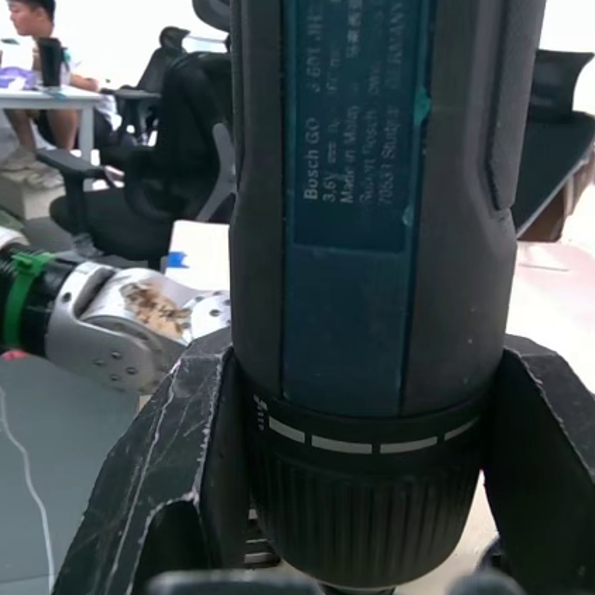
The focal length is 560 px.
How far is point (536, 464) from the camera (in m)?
0.068
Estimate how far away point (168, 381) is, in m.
0.073
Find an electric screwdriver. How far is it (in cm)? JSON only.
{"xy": [384, 58], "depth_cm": 5.8}
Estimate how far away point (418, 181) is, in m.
0.061
